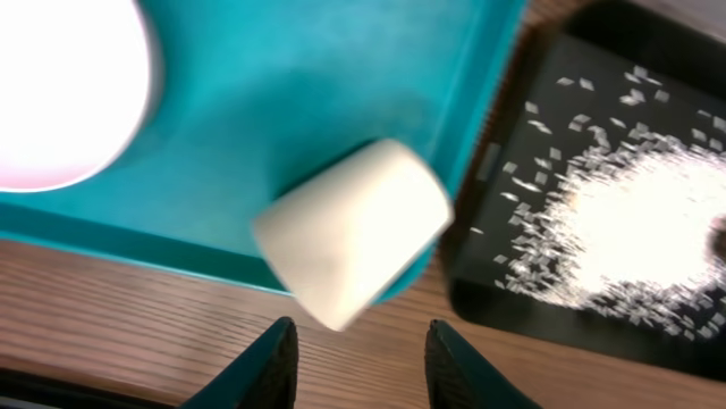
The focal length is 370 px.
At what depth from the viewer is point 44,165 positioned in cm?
17.1

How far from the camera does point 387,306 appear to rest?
0.844 ft

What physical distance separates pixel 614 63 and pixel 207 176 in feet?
0.833

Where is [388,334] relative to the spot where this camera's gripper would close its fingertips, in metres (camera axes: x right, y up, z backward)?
(0.021, -0.059, -0.169)

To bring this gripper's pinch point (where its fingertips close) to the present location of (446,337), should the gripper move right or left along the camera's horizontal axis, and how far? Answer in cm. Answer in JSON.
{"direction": "right", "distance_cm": 1.9}

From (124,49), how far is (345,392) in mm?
261

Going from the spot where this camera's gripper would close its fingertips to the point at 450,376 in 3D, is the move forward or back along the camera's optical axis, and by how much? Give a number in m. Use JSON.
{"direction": "back", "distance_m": 0.023}

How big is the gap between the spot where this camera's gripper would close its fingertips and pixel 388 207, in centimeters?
8.5

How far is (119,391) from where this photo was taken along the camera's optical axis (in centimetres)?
25.5

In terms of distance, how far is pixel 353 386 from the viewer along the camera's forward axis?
0.275 m

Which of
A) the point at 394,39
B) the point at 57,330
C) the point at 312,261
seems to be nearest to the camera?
the point at 312,261

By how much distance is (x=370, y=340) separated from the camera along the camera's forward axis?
0.867ft

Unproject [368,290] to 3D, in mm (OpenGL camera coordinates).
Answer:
(4, -42, -178)

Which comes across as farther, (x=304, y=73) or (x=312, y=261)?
(x=304, y=73)

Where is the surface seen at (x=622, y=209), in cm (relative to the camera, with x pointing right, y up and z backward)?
(18.0, -0.4, -25.1)

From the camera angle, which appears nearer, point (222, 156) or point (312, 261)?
point (312, 261)

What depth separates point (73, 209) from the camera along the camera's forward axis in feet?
0.701

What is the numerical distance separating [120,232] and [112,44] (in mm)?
105

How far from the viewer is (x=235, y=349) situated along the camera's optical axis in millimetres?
255

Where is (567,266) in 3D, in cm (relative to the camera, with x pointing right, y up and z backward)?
(14.8, -4.5, -26.1)

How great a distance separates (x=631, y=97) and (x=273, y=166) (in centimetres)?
22.6

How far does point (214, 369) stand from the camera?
258 millimetres

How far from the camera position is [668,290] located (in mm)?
276

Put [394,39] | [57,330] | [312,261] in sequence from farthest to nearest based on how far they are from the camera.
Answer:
[57,330], [394,39], [312,261]

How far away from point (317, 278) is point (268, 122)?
0.318 feet

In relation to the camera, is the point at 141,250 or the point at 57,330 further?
the point at 57,330

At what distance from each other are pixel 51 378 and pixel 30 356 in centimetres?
2.1
